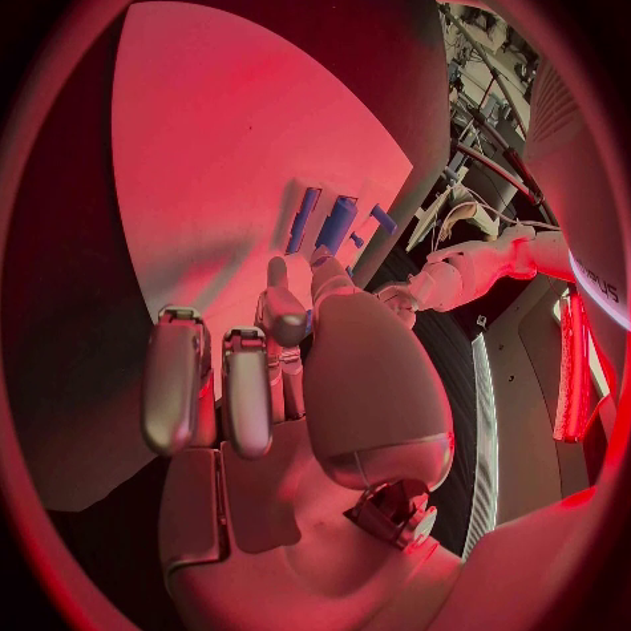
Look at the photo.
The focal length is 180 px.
I want to know how far pixel (181,255) is from the camera. Report lengths in inches.
Answer:
3.4 inches.
I'm trying to tell which is farther from the camera, pixel (462,276) or the blue bars seen at (339,221).
Answer:
Pixel (462,276).
Tell me if pixel (288,235) is farther away than pixel (278,130). True or false?
Answer:
True.
